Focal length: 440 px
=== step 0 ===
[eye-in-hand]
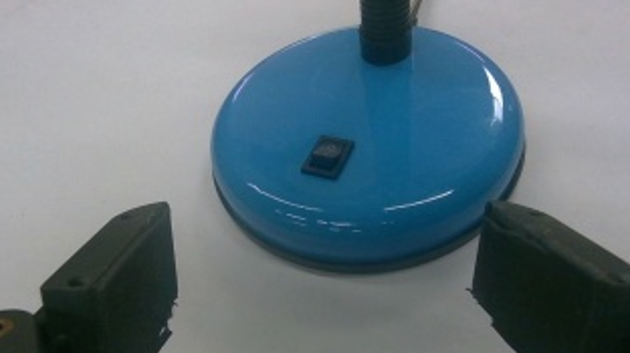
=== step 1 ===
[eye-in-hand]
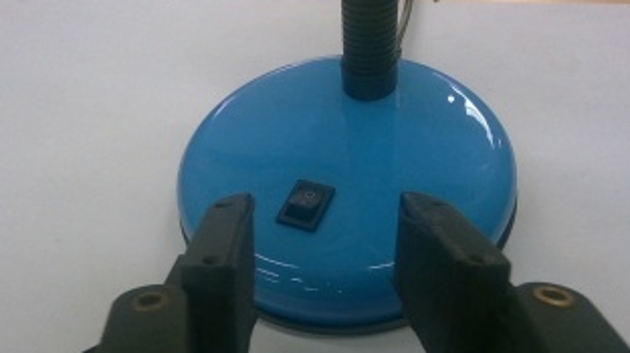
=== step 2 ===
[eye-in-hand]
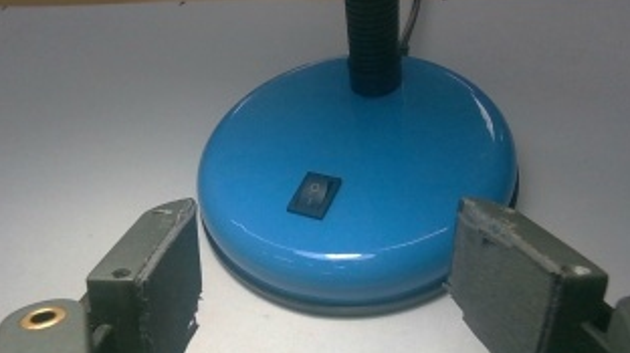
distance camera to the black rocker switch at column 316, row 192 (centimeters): 17.5
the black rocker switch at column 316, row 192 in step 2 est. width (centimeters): 1.4
